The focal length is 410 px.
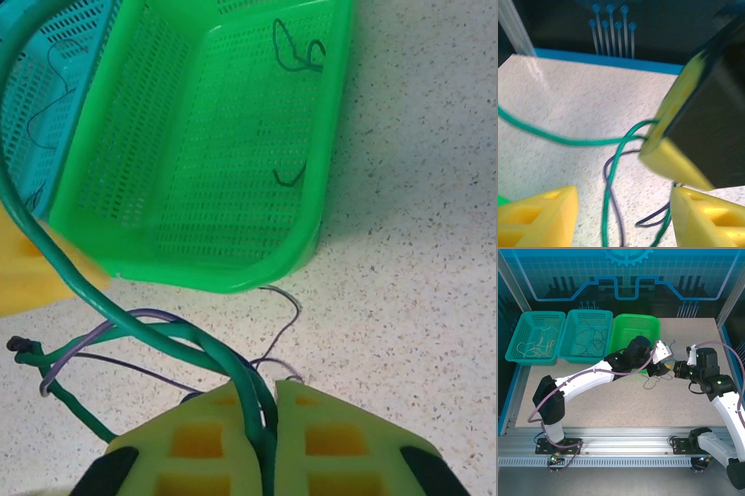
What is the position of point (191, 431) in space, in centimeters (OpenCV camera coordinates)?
(-1.0, 3.2, 7.1)

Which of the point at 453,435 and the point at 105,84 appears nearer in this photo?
the point at 453,435

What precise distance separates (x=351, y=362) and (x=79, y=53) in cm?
59.7

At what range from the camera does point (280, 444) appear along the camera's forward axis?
0.063 m

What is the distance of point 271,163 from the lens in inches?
15.58

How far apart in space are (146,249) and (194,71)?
0.737 feet

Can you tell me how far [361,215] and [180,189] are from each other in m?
0.201

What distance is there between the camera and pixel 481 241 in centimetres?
28.9

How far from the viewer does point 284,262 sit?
0.824 feet

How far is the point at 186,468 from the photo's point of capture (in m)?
0.059

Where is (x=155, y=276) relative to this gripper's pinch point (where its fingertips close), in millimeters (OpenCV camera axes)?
(-72, -15, 204)

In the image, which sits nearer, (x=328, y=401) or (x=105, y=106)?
(x=328, y=401)

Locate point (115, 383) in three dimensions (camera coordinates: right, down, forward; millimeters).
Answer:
(-133, 136, 406)

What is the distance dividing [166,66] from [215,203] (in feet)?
0.597

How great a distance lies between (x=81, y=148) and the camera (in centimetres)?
39.3

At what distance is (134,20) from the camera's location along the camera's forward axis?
17.09 inches

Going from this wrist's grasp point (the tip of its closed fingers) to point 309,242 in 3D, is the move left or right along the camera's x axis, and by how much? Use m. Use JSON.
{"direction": "right", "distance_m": 0.034}

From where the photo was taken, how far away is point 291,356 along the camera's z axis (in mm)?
330

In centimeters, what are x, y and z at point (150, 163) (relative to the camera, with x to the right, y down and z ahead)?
(-10.8, -9.3, 45.1)

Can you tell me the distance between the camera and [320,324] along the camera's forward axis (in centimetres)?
32.6

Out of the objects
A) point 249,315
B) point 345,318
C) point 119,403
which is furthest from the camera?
point 119,403

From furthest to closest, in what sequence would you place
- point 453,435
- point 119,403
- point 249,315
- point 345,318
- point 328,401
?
point 119,403 → point 249,315 → point 345,318 → point 453,435 → point 328,401

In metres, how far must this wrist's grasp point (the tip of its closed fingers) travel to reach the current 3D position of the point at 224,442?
0.027

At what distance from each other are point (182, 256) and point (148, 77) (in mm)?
204

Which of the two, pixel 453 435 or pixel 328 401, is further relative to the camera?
pixel 453 435

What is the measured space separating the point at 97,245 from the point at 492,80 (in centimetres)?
37.3

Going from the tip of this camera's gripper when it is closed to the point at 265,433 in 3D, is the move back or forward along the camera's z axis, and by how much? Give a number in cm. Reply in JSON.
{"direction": "back", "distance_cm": 2.6}
